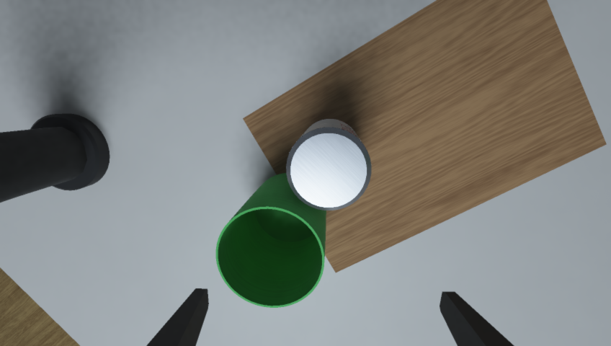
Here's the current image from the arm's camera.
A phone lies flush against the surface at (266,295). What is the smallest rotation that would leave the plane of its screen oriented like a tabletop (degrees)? 90
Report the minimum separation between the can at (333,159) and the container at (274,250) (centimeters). 1
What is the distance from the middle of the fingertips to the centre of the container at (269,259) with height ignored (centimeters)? 8
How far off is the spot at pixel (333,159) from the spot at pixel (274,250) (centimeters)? 17
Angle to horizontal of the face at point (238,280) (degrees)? 90
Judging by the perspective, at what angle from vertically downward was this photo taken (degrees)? 14
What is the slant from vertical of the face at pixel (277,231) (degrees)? 90
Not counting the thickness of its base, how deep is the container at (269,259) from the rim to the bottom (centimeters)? 12
